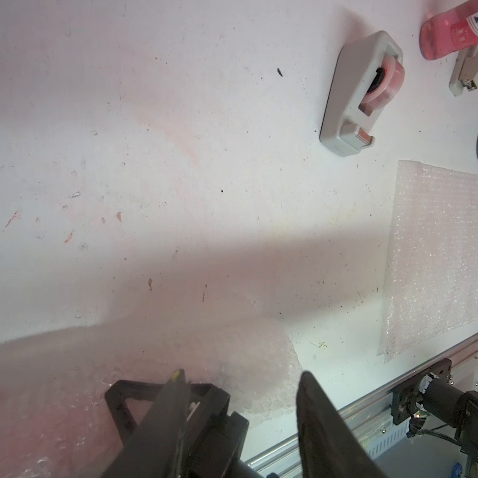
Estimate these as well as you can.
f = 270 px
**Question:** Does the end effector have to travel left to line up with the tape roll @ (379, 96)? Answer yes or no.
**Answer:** no

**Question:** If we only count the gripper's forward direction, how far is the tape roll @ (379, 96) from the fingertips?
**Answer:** approx. 25.9 centimetres

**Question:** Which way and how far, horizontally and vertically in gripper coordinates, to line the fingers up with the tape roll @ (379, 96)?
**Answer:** 15.3 centimetres to the right / 8.3 centimetres up

